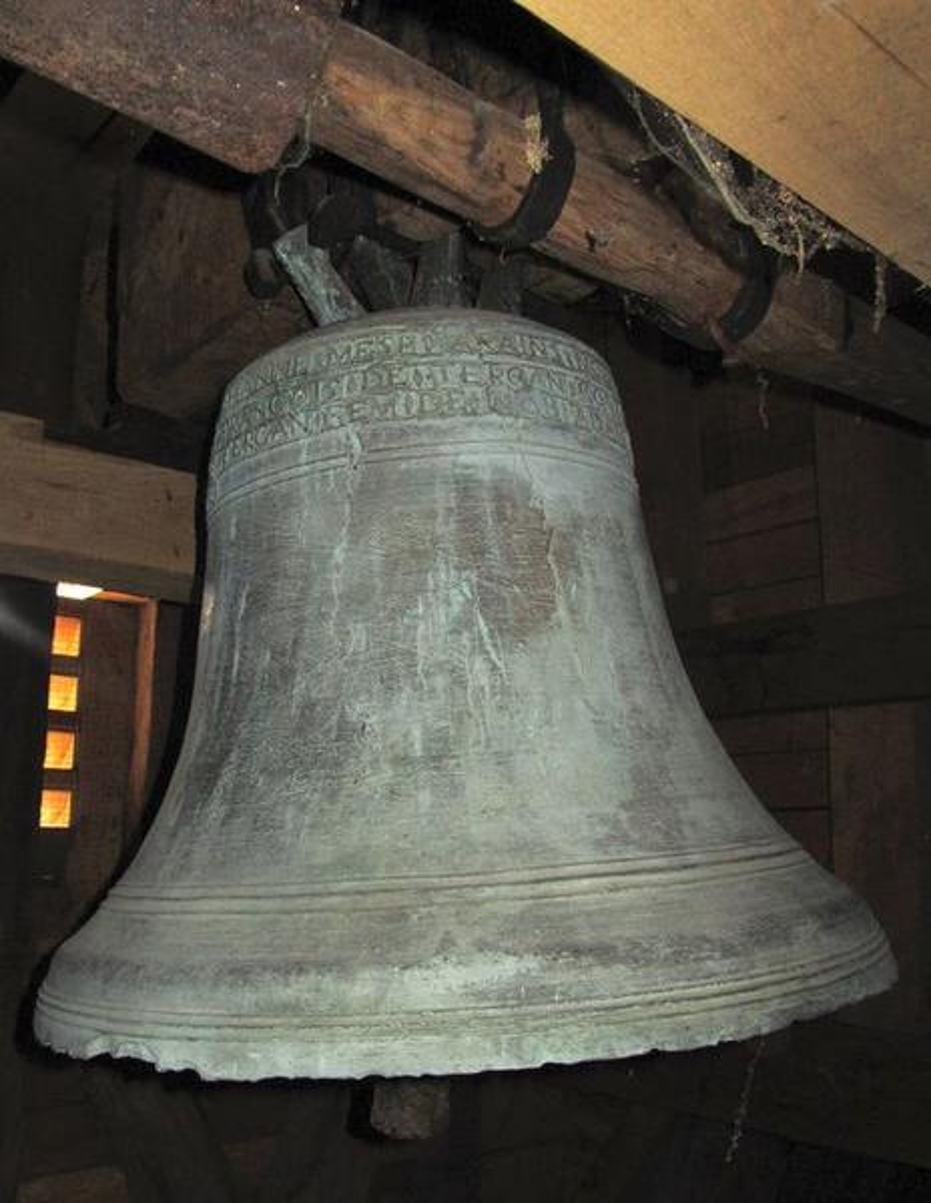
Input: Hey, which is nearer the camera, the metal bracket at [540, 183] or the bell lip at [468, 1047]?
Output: the bell lip
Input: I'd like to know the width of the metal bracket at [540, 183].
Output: 5 centimetres
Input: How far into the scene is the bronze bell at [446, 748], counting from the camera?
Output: 201 centimetres
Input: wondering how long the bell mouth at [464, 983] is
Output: 84 centimetres
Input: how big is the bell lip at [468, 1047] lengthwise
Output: 83 centimetres
